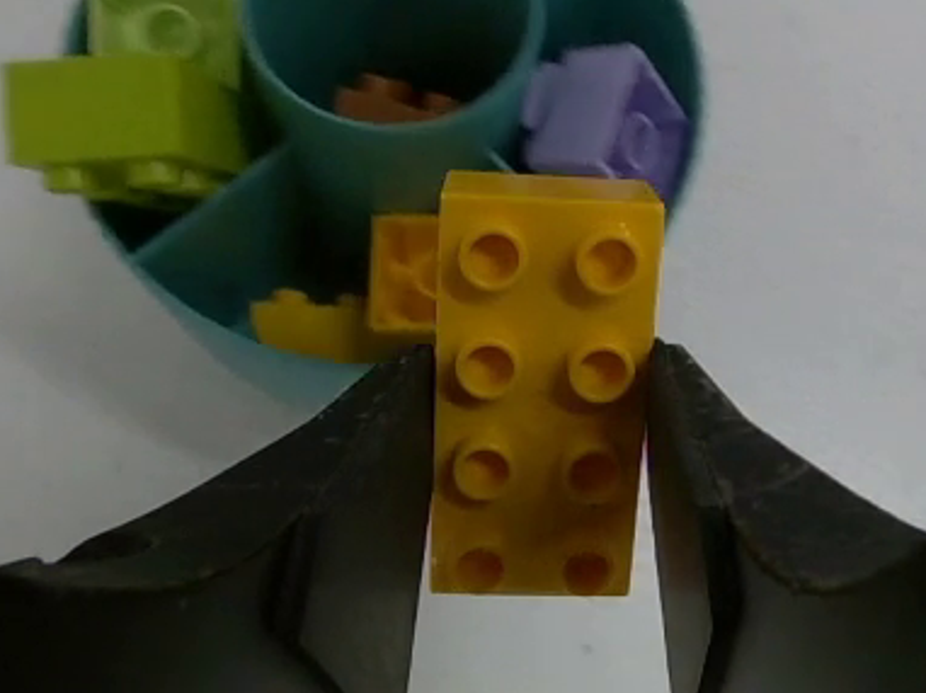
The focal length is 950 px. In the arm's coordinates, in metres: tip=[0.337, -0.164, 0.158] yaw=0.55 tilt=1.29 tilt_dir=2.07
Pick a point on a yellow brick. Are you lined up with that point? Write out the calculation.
Yellow brick: pixel (549, 260)
Going straight down, the gripper lands at: (536, 363)
Gap right in the image ≈ 0.000 m
Gap up in the image ≈ 0.009 m
Image right, in the arm's axes = (cos(yaw), sin(yaw)) = (cos(0.55), sin(0.55)) = (0.853, 0.523)
Image up, in the arm's axes = (-sin(yaw), cos(yaw)) = (-0.523, 0.853)
Move = gap right * image right + gap up * image up = 0.000 * (0.853, 0.523) + 0.009 * (-0.523, 0.853) = (-0.005, 0.008) m
Goal = tip + move = (0.337, -0.164) + (-0.005, 0.008) = (0.332, -0.156) m
Distance to move = sqrt((-0.005)^2 + 0.008^2) = 0.009 m
Lined up (within 0.02 m)? 0.009 < 0.02, so yes
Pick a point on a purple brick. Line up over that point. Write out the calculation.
Purple brick: pixel (602, 115)
Going straight down, the gripper lands at: (536, 363)
Gap right in the image ≈ 0.018 m
Gap up in the image ≈ 0.068 m
Image right, in the arm's axes = (cos(yaw), sin(yaw)) = (cos(0.55), sin(0.55)) = (0.853, 0.523)
Image up, in the arm's axes = (-sin(yaw), cos(yaw)) = (-0.523, 0.853)
Move = gap right * image right + gap up * image up = 0.018 * (0.853, 0.523) + 0.068 * (-0.523, 0.853) = (-0.020, 0.067) m
Goal = tip + move = (0.337, -0.164) + (-0.020, 0.067) = (0.317, -0.097) m
Distance to move = sqrt((-0.020)^2 + 0.067^2) = 0.070 m
Already lined up (within 0.02 m)? 0.070 >= 0.02, so no
